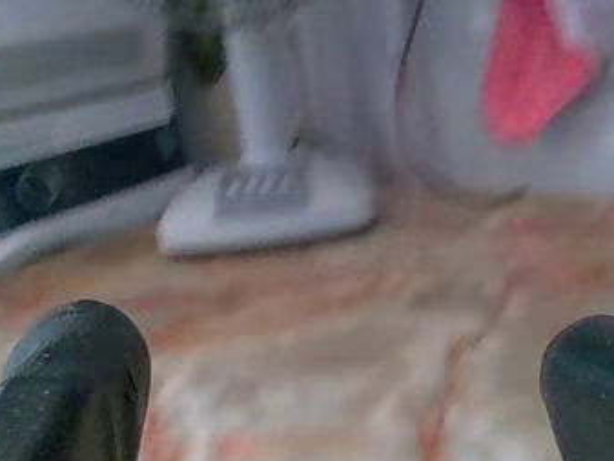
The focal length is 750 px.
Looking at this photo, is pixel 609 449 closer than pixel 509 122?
Yes

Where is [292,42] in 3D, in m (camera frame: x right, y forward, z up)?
(-0.017, 0.845, 0.208)

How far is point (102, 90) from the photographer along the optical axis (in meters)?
0.938

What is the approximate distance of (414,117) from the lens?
0.875 metres

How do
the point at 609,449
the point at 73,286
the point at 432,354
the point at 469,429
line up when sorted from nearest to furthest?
the point at 609,449 < the point at 469,429 < the point at 432,354 < the point at 73,286

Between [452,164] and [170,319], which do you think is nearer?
[170,319]

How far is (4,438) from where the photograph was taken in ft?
0.219

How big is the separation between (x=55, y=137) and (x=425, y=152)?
433 millimetres

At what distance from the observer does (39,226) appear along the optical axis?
2.720 feet

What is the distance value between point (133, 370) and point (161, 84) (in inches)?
37.60

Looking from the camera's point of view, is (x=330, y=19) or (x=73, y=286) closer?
(x=73, y=286)

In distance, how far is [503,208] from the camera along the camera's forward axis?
0.711 m

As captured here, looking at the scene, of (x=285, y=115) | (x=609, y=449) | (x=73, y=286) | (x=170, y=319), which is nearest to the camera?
(x=609, y=449)

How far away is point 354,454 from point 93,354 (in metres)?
0.287

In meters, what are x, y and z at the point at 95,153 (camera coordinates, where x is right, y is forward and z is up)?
(-0.257, 0.904, 0.092)

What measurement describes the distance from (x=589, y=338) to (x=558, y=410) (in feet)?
0.043

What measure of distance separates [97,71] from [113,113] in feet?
0.175

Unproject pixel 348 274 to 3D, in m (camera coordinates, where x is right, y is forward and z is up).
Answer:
(0.033, 0.595, -0.036)

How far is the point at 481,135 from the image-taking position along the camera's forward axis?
83.6 cm

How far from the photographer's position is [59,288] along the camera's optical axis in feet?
2.155

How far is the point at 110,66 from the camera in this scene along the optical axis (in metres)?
0.931

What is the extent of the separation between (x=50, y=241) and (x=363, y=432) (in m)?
0.566

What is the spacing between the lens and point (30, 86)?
85.3cm
